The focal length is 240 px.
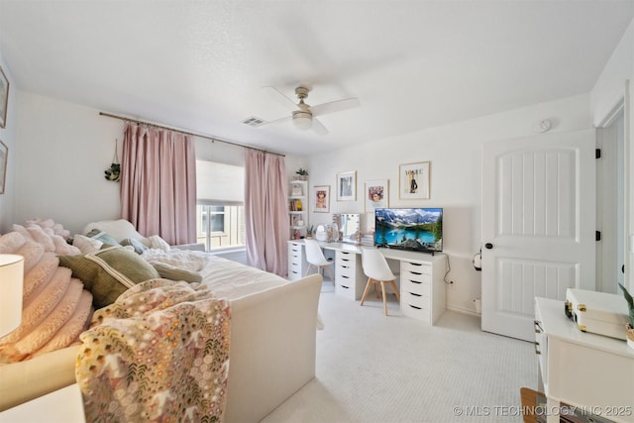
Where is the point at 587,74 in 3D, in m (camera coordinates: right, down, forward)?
(2.20, -1.11, 1.92)

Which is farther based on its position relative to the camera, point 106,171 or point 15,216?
point 106,171

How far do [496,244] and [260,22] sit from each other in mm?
2825

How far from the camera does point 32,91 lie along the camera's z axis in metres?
2.26

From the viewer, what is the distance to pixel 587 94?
2.24 m

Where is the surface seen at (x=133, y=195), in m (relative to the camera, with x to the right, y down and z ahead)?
(-2.19, -0.19, 2.82)

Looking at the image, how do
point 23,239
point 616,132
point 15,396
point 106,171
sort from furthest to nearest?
1. point 106,171
2. point 616,132
3. point 23,239
4. point 15,396

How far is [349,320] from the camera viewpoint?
2725 mm

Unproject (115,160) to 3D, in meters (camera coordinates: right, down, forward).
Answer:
(-2.37, -0.59, 2.78)

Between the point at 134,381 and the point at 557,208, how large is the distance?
3.25 metres

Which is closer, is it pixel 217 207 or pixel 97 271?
pixel 97 271

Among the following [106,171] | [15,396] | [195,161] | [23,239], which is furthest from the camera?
[195,161]

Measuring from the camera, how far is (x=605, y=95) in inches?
71.7

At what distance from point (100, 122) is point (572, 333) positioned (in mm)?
4323

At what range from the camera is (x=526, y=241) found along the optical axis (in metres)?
2.30

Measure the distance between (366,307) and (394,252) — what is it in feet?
2.71

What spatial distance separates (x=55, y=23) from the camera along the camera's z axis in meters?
1.41

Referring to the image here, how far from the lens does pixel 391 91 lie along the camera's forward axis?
7.22 feet

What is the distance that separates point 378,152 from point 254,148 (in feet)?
6.83

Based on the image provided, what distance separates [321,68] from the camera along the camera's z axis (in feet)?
6.02

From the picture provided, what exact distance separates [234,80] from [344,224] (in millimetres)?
2769

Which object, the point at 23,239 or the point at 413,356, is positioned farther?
the point at 413,356

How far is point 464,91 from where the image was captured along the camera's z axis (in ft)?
7.24
